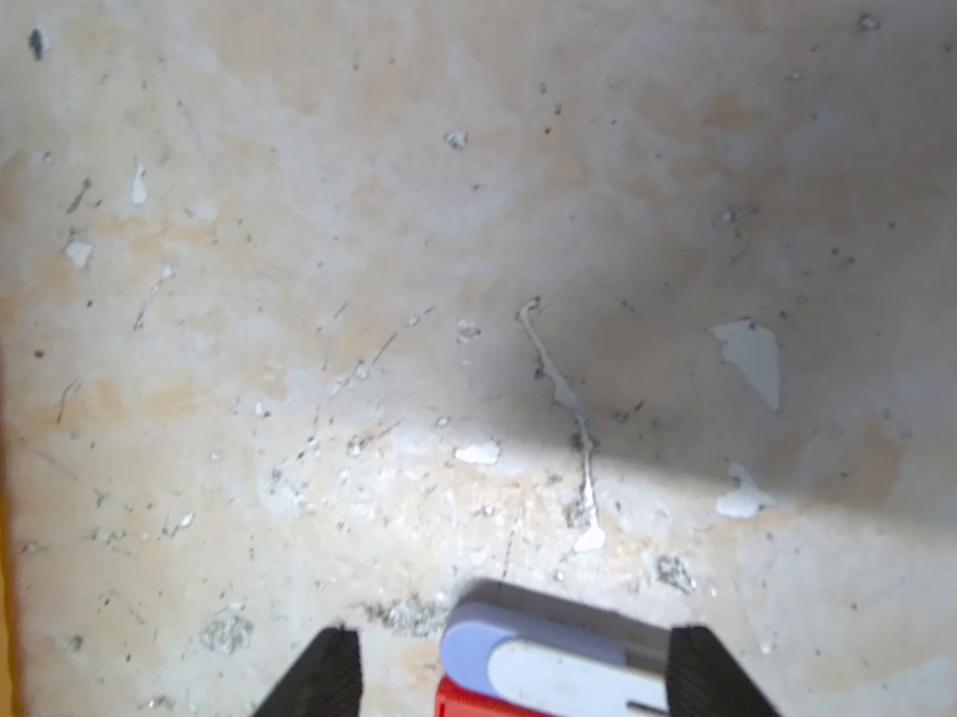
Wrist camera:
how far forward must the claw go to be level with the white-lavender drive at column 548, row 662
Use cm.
2.7 centimetres
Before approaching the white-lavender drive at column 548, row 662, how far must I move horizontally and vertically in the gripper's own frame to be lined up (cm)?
right by 1.4 centimetres and down by 3.8 centimetres
